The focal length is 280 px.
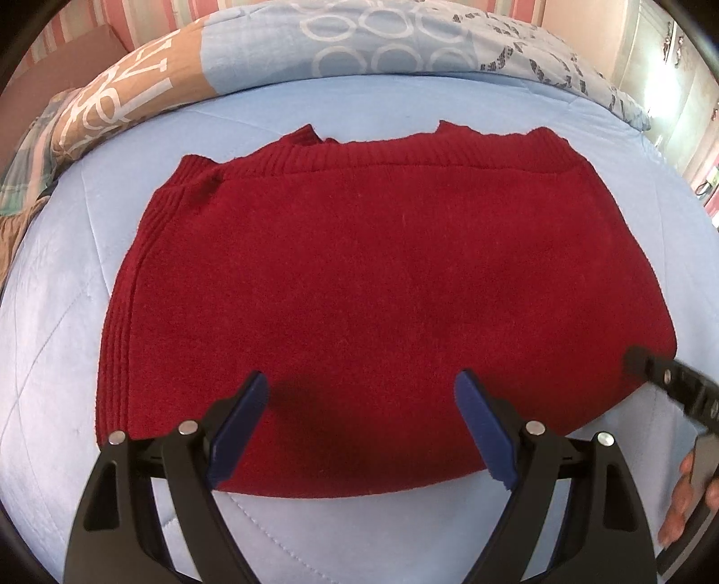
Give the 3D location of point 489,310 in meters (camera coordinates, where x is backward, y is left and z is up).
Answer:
(-0.135, -0.068, -0.008)

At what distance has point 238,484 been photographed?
10.2 cm

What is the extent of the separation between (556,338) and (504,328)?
34 millimetres

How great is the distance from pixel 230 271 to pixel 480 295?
0.458ft

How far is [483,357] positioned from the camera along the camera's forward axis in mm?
124

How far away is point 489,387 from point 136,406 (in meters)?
0.185

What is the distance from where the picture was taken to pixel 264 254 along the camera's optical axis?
0.498 ft

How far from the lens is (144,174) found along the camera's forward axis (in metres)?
0.267

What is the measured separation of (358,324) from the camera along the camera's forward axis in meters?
0.134

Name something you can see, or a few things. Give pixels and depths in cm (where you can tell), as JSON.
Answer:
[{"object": "light blue quilted bedcover", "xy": [59, 341]}, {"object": "blue ringed duvet", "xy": [382, 40]}, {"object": "red knitted garment", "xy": [382, 279], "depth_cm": 14.3}]

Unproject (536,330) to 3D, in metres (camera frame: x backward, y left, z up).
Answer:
(-0.128, -0.095, -0.019)

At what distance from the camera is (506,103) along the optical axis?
0.324 meters

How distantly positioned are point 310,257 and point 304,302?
0.088 feet

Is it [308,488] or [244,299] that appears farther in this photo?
[244,299]

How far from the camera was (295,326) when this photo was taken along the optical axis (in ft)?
0.438

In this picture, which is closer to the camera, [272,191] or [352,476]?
[352,476]

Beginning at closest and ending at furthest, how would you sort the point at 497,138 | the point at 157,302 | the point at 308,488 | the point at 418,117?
the point at 308,488
the point at 157,302
the point at 497,138
the point at 418,117

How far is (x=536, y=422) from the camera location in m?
0.070
